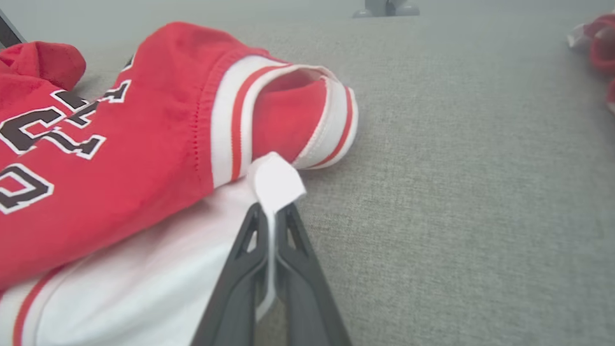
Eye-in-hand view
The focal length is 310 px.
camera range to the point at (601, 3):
19.6 in
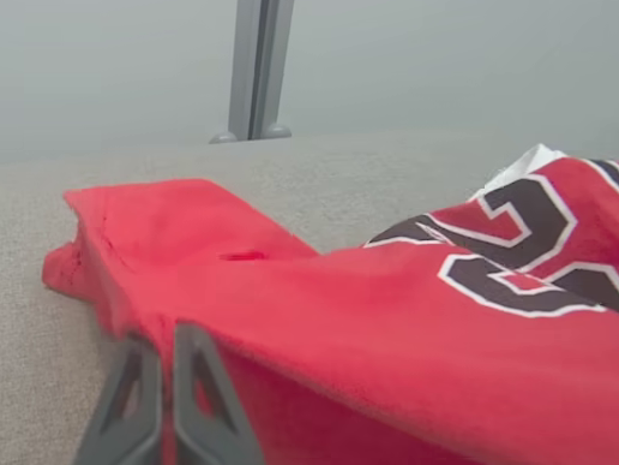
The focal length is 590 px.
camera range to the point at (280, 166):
15.6 in
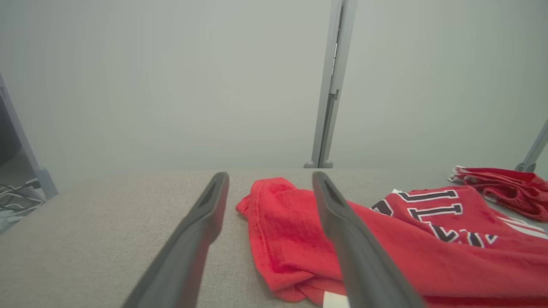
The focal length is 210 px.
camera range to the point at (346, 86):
27.8 in
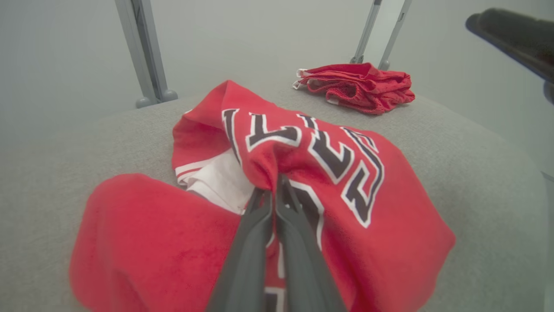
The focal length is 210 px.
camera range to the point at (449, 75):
31.7 in
